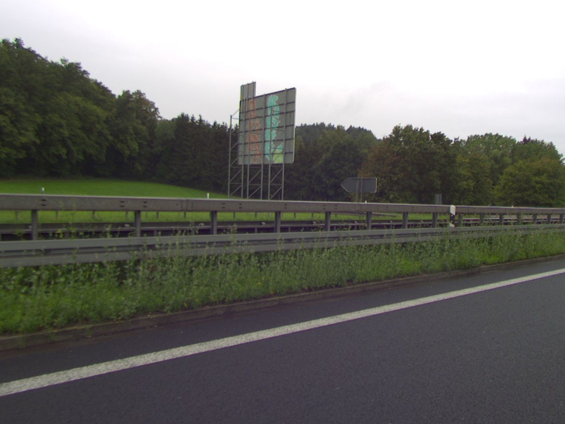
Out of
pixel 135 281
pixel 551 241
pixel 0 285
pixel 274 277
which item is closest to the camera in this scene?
pixel 0 285

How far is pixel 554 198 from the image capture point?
68.9m

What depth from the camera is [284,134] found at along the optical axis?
26.0 metres

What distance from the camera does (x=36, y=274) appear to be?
5162 millimetres

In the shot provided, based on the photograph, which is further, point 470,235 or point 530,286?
point 470,235

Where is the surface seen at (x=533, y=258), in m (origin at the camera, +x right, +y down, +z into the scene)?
(7.53, 1.34, 13.38)

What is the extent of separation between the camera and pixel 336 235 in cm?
898

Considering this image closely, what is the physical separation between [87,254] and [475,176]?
182ft

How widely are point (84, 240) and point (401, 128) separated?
156ft

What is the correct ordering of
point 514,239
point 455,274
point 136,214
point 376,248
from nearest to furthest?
1. point 136,214
2. point 376,248
3. point 455,274
4. point 514,239

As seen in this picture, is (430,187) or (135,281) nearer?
(135,281)

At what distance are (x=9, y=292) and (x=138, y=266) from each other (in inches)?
61.8

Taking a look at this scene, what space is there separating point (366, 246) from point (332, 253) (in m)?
1.56

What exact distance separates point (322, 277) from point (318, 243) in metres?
0.72

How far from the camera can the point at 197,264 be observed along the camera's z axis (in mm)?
6996

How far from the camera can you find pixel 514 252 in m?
12.7

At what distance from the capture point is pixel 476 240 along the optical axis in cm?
1304

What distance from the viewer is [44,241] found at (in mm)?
5716

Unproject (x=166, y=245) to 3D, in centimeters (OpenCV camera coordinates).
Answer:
(-172, 48, 676)

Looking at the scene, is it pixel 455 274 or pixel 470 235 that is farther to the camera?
pixel 470 235

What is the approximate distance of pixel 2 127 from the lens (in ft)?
265

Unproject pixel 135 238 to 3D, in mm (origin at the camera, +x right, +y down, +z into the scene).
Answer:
(-2064, 355, 6438)

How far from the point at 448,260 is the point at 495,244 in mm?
3139
